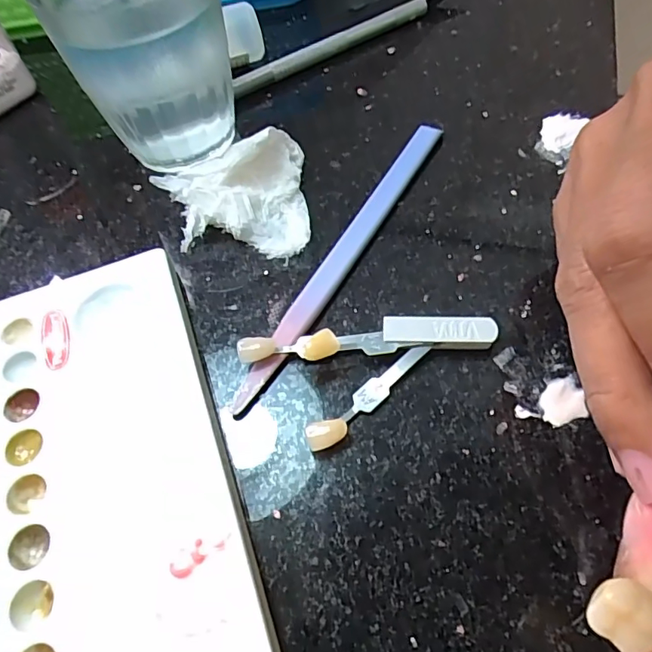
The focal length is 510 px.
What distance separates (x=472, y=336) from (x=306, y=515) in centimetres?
7.0

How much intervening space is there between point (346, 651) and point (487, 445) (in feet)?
0.20

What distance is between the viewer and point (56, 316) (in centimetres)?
16.5

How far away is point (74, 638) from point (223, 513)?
1.62 inches

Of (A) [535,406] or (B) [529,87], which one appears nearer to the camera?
(A) [535,406]

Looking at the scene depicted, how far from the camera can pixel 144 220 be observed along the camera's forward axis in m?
0.20

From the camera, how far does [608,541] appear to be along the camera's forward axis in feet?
0.41

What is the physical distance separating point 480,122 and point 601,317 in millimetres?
129

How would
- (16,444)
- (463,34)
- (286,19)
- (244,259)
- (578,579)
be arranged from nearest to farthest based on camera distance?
(578,579)
(16,444)
(244,259)
(463,34)
(286,19)

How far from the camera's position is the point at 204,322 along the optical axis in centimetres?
17.3

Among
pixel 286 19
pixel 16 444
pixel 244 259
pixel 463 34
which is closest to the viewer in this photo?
pixel 16 444

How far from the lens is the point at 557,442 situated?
140 mm

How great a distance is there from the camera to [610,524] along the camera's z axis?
12.8 cm

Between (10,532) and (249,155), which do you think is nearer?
(10,532)

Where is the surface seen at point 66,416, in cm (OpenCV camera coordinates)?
(-7.4, 2.6, 14.7)

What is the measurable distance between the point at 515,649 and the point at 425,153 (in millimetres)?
164

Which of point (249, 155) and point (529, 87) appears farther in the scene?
point (529, 87)

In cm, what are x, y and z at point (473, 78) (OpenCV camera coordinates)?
(6.5, -10.9, 22.6)

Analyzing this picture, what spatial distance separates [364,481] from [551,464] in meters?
0.05

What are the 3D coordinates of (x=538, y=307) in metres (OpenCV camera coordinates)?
(0.068, -0.006, 0.163)

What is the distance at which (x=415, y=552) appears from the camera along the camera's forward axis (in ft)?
0.42

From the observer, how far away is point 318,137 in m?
0.22

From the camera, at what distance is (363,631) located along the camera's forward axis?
0.397 feet
